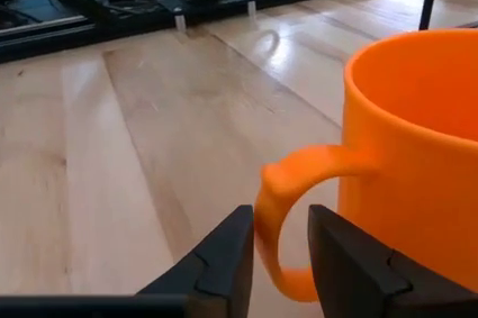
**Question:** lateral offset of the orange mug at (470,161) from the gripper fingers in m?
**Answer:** 0.034m right

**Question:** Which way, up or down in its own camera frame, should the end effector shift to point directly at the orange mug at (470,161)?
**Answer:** up

